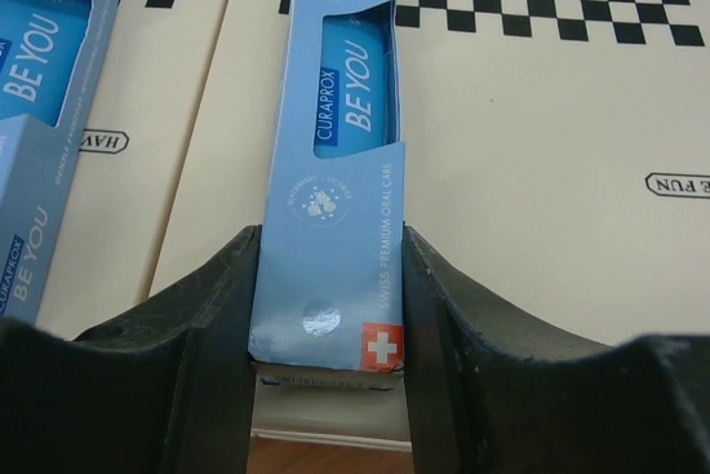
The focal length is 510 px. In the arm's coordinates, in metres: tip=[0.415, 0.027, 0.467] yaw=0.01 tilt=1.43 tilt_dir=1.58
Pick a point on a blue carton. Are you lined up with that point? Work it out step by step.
Blue carton: at (1, 102)
Going straight down, the gripper lands at: (329, 236)
Error right in the image ≈ -0.104 m
Error up in the image ≈ 0.040 m
Image right, in the arm's axes = (cos(yaw), sin(yaw)) = (cos(0.01), sin(0.01)) = (1.000, 0.010)
Image up, in the arm's axes = (-sin(yaw), cos(yaw)) = (-0.010, 1.000)
Move = error right · image right + error up · image up = -0.104 · (1.000, 0.010) + 0.040 · (-0.010, 1.000) = (-0.104, 0.039) m
Target = tip + move = (0.415, 0.027) + (-0.104, 0.039) = (0.311, 0.066) m
Distance to move = √((-0.104)² + 0.039²) = 0.111 m
Lined up (within 0.02 m)? 0.111 ≥ 0.02, so no
